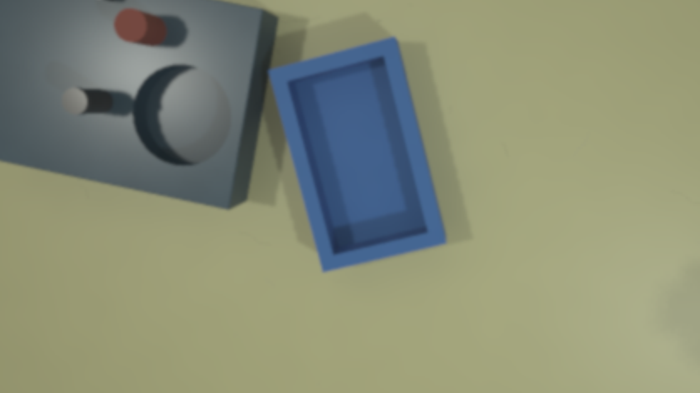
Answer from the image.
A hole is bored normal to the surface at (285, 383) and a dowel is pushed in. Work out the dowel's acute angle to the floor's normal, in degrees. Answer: ~0°
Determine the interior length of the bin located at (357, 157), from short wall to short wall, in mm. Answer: ~84 millimetres
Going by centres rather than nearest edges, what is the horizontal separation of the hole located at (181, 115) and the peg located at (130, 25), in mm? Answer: ~40 millimetres
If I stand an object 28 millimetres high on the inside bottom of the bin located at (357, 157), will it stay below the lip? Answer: no
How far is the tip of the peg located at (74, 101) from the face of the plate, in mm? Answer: ~24 millimetres
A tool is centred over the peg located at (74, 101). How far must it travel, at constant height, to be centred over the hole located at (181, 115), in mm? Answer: ~38 millimetres
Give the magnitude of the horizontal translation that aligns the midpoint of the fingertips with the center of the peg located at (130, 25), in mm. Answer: ~146 millimetres
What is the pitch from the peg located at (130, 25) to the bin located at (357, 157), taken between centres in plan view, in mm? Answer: ~110 millimetres
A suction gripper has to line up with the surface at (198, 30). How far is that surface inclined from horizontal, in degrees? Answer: ~0°
